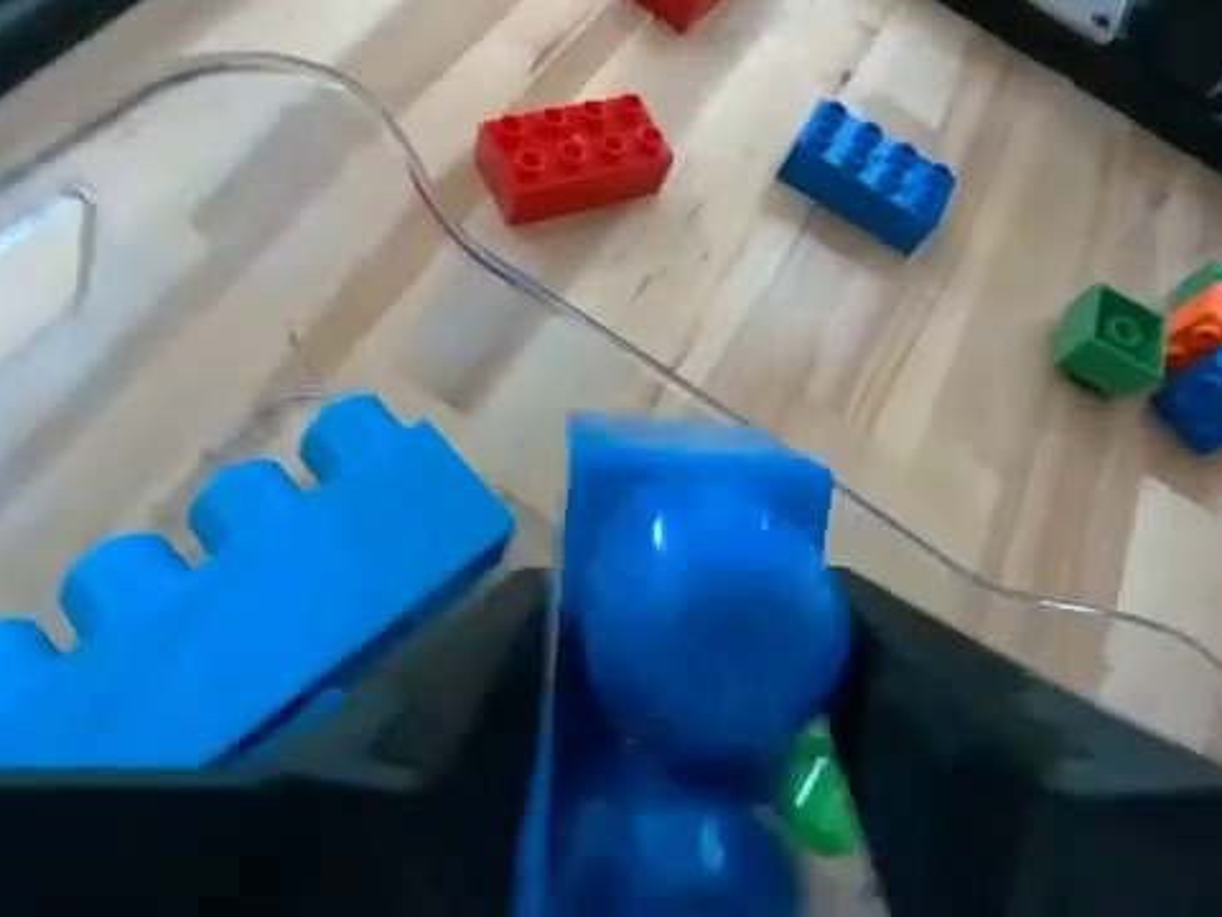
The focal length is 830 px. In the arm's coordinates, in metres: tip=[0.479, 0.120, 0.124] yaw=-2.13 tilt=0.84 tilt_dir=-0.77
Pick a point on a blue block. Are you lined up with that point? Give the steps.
Blue block: at (688, 612)
Going straight down, the gripper lands at: (687, 610)
Gap right in the picture ≈ -0.008 m
Gap up in the picture ≈ -0.008 m
Picture right, in the arm's axes = (cos(yaw), sin(yaw)) = (cos(-2.13), sin(-2.13)) = (-0.531, -0.848)
Picture up, in the arm's axes = (-sin(yaw), cos(yaw)) = (0.848, -0.531)
Move = gap right × picture right + gap up × picture up = -0.008 × (-0.531, -0.848) + (-0.008) × (0.848, -0.531) = (-0.003, 0.011) m
Target = tip + move = (0.479, 0.120) + (-0.003, 0.011) = (0.476, 0.131) m
Length of the move = √((-0.003)² + 0.011²) = 0.011 m
Lined up (within 0.02 m)? 0.011 < 0.02, so yes
